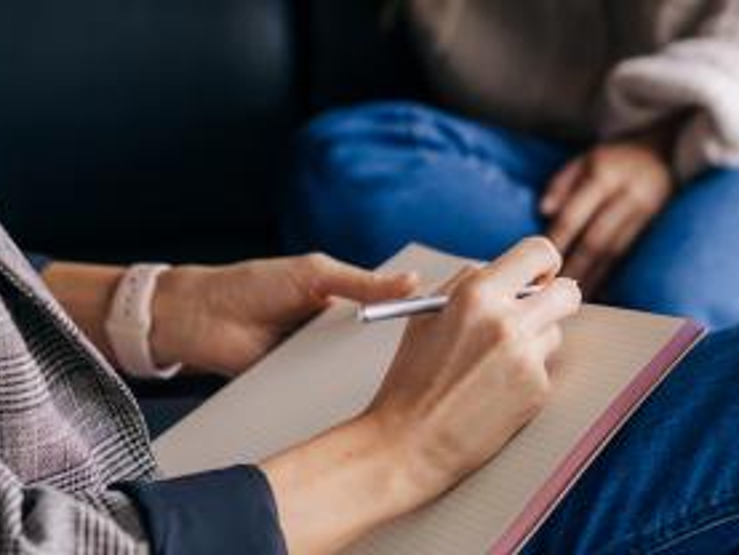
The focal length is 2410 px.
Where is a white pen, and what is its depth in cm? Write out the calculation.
Position in the image: (414, 305)
Edges: (358, 313), (542, 286)
Size in pixels = sqrt((542 - 358)^2 + (313 - 286)^2) = 186 px
Real size: about 12.0 cm
Depth = focal length * real size / size in pixels = 2410 * 12.0 / 186 = 155.5 cm
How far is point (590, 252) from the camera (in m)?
2.145
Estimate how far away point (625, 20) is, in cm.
233.3
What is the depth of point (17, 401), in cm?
143.1
